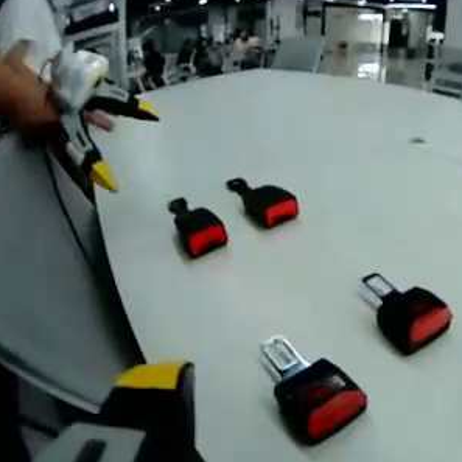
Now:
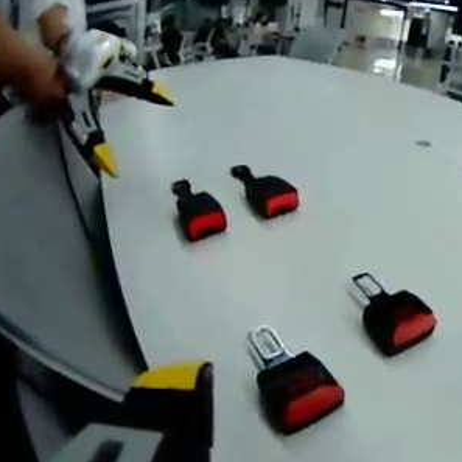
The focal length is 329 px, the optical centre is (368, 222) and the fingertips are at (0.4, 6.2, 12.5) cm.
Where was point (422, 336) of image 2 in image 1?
[439, 332]
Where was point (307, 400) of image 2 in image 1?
[328, 408]
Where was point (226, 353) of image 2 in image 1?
[238, 368]
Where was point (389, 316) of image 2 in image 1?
[404, 314]
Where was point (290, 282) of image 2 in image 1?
[297, 290]
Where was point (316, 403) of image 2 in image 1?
[338, 411]
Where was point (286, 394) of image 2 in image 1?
[306, 404]
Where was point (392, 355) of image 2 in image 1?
[410, 354]
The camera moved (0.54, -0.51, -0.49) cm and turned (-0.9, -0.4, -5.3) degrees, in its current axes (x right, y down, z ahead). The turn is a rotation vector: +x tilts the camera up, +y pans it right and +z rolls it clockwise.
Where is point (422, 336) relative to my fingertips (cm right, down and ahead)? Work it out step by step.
Same point in image 1: (439, 332)
Lens distortion: small
Without the rotation = (439, 332) rotated by (0.9, 0.4, 5.3) degrees = (431, 333)
Disparity in x = 431 - 422 = 9 px, too small to triangulate
Depth ~ 26.4 cm
Right of the camera ~ 4.6 cm
Down from the camera ~ 9.6 cm
From the fingertips = (right, down, depth) - fingertips = (4.6, 9.6, 26.4) - (0.4, 6.2, 12.5) = (4.2, 3.4, 13.9) cm
Between the fingers? no
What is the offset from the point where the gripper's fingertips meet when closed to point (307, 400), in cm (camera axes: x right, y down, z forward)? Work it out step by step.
Same point in image 1: (328, 408)
Lens distortion: too large to triangulate
Depth ~ 19.0 cm
Right of the camera ~ -4.0 cm
Down from the camera ~ 11.6 cm
From the fingertips = (right, down, depth) - fingertips = (-4.0, 11.6, 19.0) - (0.4, 6.2, 12.5) = (-4.4, 5.4, 6.5) cm
Between the fingers? no
